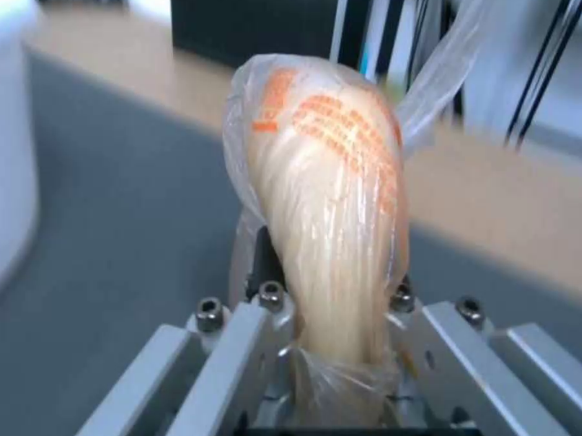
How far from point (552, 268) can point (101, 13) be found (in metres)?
0.712

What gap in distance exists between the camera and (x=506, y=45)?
83.82 inches

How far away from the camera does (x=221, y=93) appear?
38.0 cm

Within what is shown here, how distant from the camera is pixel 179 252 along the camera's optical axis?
19.0 centimetres

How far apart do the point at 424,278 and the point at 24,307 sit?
231 millimetres

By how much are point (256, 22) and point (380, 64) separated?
32.64 inches

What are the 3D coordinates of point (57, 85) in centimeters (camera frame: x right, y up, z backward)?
(-24.3, 10.4, -32.4)

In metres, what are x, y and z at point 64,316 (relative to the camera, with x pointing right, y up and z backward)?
(-0.114, -0.037, -0.155)

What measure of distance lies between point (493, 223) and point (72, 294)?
0.323 metres

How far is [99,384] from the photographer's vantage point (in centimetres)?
14.0

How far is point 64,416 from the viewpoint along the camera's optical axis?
13.1cm

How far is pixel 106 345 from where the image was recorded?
15.0cm

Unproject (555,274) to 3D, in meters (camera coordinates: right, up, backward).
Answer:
(0.218, -0.035, -0.253)

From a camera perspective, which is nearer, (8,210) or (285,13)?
(8,210)

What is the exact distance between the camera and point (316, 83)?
11.9 centimetres

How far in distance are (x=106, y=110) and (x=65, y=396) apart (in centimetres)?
22.7

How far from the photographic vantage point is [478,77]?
226.5 centimetres

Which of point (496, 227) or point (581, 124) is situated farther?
point (581, 124)

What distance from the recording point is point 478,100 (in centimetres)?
232.2

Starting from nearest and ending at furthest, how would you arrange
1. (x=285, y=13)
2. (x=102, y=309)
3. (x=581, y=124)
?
(x=102, y=309) → (x=285, y=13) → (x=581, y=124)

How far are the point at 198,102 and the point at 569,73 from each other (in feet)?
8.507

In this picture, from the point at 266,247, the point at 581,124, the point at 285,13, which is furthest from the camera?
the point at 581,124
